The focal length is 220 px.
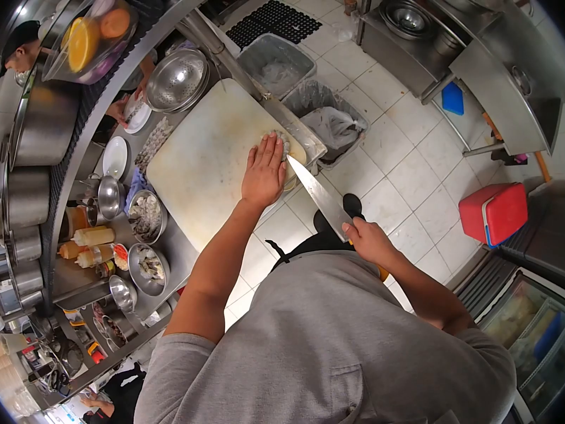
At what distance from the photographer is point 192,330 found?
250 mm

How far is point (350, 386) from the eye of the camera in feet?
0.508

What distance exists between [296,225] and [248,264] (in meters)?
0.466

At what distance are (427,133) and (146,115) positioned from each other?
4.963 ft

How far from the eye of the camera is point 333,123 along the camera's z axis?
3.017 feet

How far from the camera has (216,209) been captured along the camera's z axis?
547mm

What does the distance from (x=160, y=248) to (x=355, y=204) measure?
1.087 meters

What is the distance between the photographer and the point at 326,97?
885 mm

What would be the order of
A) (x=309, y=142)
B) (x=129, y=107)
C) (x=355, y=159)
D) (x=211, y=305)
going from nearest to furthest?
(x=211, y=305) < (x=309, y=142) < (x=129, y=107) < (x=355, y=159)

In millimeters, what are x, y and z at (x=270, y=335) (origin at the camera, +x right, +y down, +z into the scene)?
(-14, 157, 247)

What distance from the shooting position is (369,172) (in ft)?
4.141

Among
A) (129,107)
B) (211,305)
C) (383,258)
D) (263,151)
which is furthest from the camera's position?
(129,107)

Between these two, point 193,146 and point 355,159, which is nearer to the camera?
point 193,146

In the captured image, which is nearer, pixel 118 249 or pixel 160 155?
pixel 160 155

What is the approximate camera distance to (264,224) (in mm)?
1390

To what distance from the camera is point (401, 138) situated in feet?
3.862

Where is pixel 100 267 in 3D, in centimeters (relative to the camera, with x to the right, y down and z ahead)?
(-73.3, 22.2, 63.4)

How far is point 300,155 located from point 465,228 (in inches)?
57.08

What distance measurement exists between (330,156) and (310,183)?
58.6cm

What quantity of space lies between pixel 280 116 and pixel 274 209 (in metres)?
0.876

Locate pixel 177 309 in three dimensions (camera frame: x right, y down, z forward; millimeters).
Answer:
(-158, 147, 279)

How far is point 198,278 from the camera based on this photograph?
0.311m

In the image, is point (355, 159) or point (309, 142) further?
point (355, 159)
